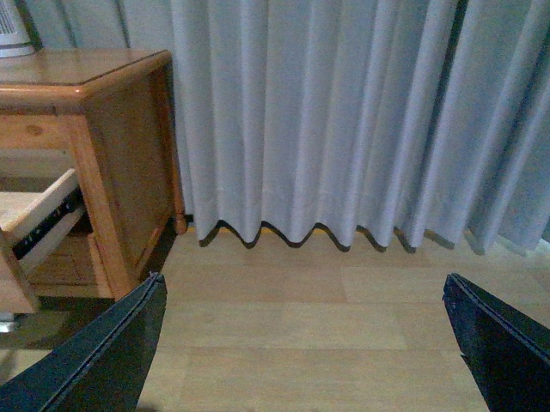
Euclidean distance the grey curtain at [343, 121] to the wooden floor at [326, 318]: 0.47 meters.
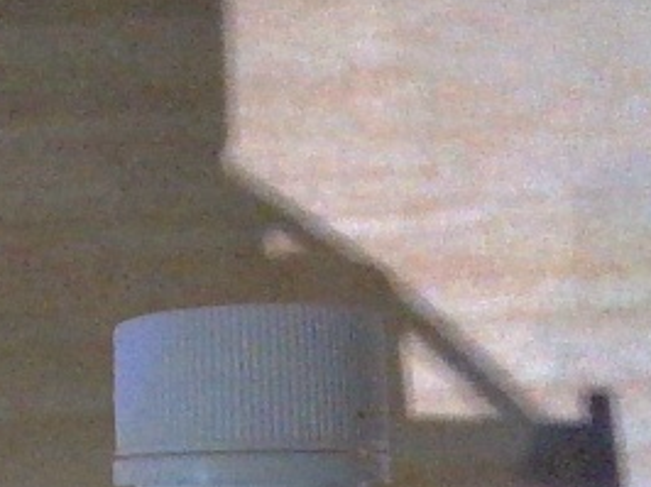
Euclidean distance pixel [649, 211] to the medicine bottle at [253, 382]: 0.14 meters.
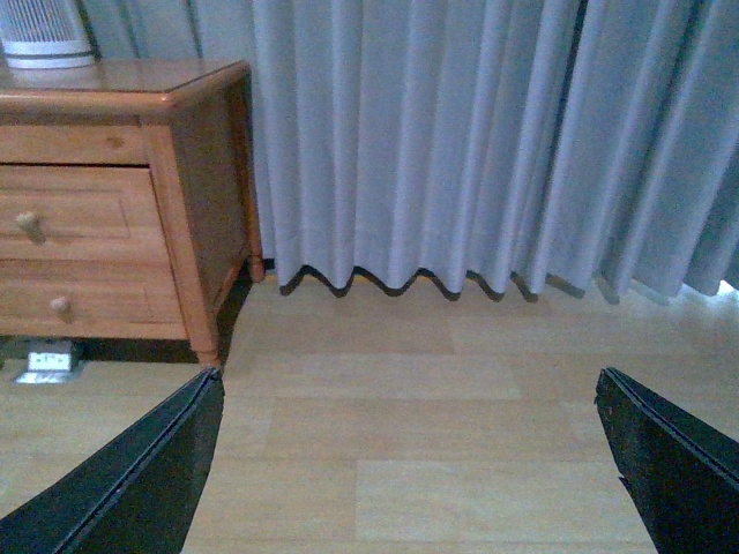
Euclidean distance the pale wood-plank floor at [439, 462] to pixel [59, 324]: 0.64 meters.
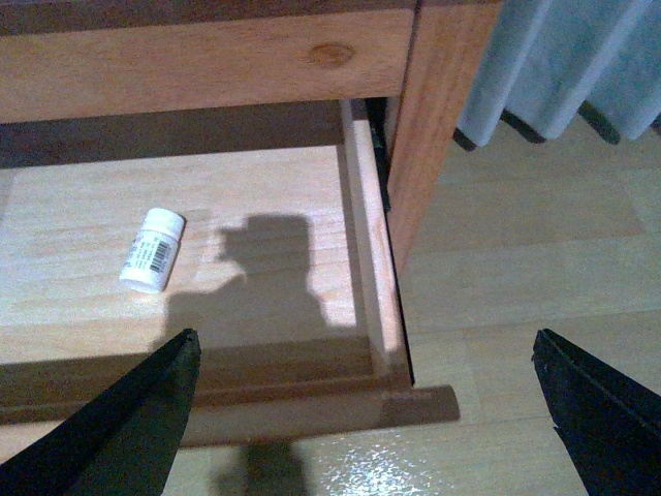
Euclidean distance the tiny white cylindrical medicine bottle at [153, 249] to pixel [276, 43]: 0.17 meters.
